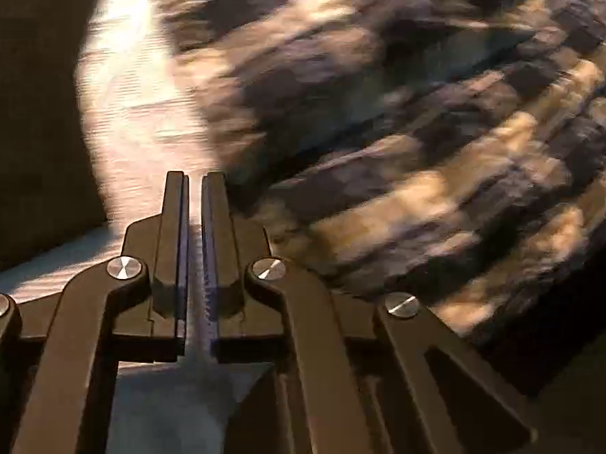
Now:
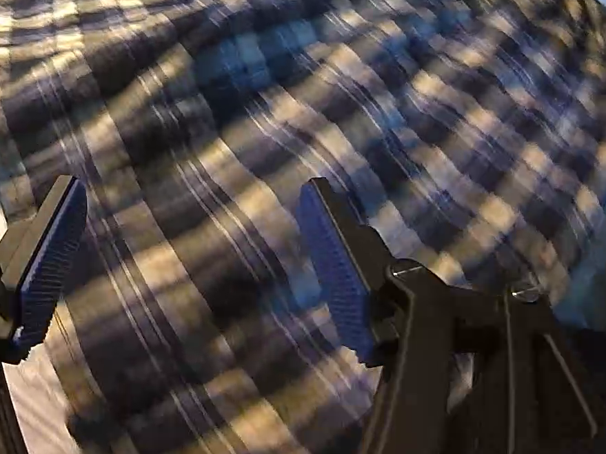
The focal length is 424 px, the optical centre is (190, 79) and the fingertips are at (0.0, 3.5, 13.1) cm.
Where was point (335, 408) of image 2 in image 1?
[498, 188]
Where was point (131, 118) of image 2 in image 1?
out of view
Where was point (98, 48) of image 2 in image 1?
out of view
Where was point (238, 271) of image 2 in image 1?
[408, 13]
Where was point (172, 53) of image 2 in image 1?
out of view
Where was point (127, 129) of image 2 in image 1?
out of view
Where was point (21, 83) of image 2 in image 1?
out of view
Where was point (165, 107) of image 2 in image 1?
out of view
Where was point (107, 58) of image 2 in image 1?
out of view
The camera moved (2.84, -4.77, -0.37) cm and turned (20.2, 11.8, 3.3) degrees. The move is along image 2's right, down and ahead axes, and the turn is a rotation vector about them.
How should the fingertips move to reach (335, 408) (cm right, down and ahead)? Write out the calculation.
In image 1: (498, 188)
Lens distortion: too large to triangulate
Estimated depth ≈ 10.9 cm
Right of the camera ≈ 5.1 cm
Down from the camera ≈ 11.6 cm
Offset = (right, down, depth) - fingertips = (5.1, 11.6, 10.9) - (0.0, 3.5, 13.1) = (5.1, 8.1, -2.2) cm
Between the fingers? no
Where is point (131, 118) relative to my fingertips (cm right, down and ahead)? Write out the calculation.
In image 1: out of view, so can't triangulate
Estimated depth ≈ 19.9 cm
Right of the camera = (x - centre x) × depth / focal length = (131 - 190) × 19.9 / 424 = -2.8 cm
Down from the camera = (y - centre y) × depth / focal length = (118 - 79) × 19.9 / 424 = 1.8 cm
Offset = (right, down, depth) - fingertips = (-2.8, 1.8, 19.9) - (0.0, 3.5, 13.1) = (-2.8, -1.7, 6.8) cm
Between the fingers? no
